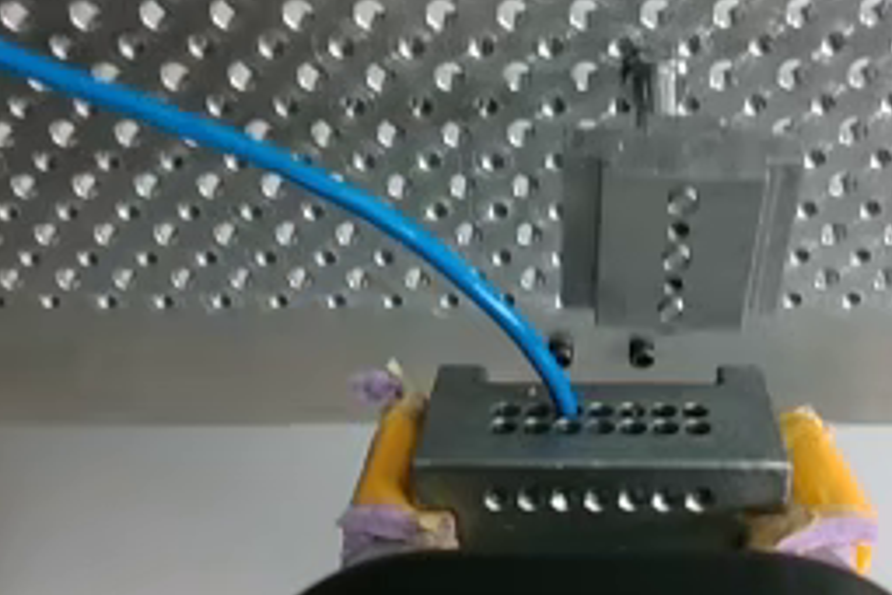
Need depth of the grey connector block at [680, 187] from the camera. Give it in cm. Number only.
19.2
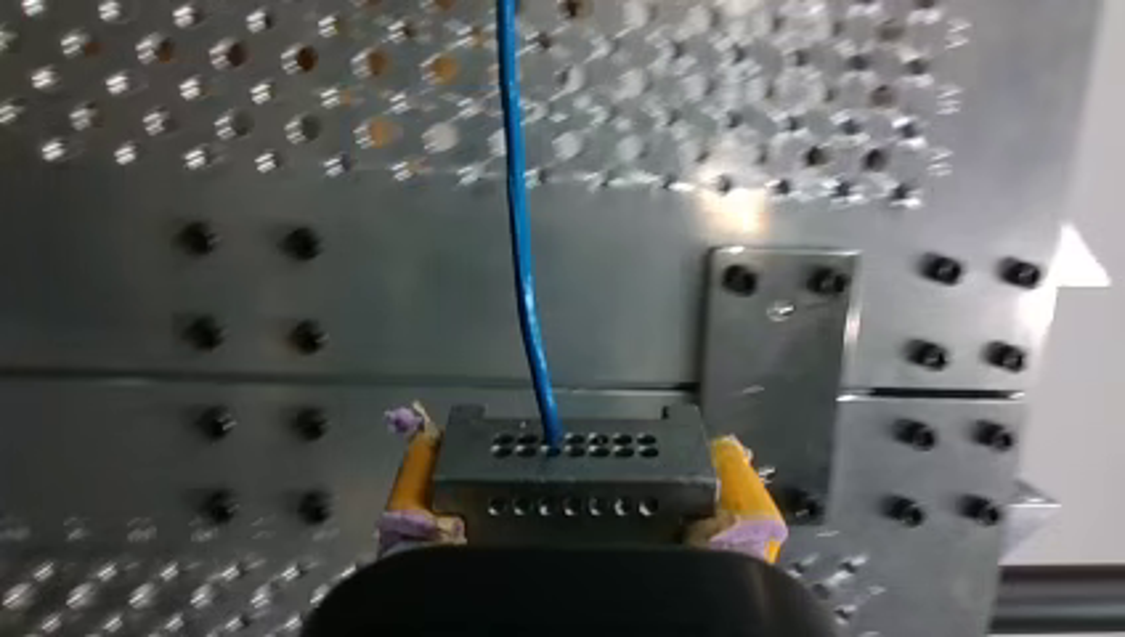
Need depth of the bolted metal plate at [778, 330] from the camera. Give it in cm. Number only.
26.8
